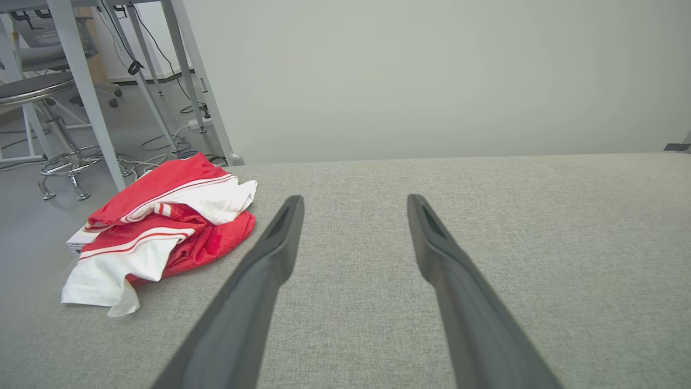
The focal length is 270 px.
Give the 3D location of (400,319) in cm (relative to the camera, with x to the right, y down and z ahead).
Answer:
(4.9, 11.6, 22.7)

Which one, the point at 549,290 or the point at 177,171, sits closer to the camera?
the point at 549,290

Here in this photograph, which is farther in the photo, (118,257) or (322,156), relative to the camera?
(322,156)

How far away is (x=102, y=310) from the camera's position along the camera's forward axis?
0.834 feet

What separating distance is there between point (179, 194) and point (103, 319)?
0.149m

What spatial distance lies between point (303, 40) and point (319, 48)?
0.038 meters

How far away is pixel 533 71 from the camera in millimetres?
550

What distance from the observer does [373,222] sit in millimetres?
322

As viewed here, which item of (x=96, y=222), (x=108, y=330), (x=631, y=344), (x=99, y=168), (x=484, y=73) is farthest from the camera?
(x=99, y=168)

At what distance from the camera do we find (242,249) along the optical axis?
30.2 cm

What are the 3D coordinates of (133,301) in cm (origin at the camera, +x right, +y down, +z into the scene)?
(-19.7, 10.9, 23.8)

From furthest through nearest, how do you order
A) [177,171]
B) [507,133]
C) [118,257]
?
[507,133]
[177,171]
[118,257]

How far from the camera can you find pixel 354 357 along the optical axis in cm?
20.6

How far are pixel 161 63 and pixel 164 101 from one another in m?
0.846

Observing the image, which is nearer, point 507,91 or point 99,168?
point 507,91

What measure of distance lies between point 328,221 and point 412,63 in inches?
16.71

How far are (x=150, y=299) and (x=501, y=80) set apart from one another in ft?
2.323

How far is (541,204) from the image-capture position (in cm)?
33.1

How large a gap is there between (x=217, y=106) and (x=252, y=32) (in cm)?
21.6

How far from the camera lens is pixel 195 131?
160.1 centimetres

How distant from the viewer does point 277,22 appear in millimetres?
548

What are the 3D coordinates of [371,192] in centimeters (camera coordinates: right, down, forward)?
(3.8, 1.1, 37.4)

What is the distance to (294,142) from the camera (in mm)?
720
